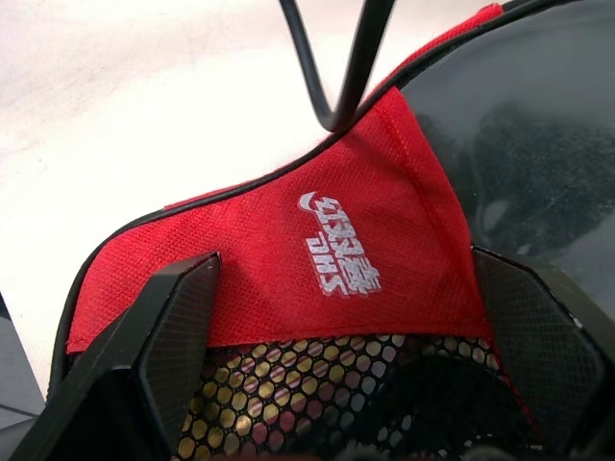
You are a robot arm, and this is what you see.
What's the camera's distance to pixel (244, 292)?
10cm

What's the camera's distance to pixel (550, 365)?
7cm

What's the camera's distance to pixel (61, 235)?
13cm

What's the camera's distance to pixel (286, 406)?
9cm

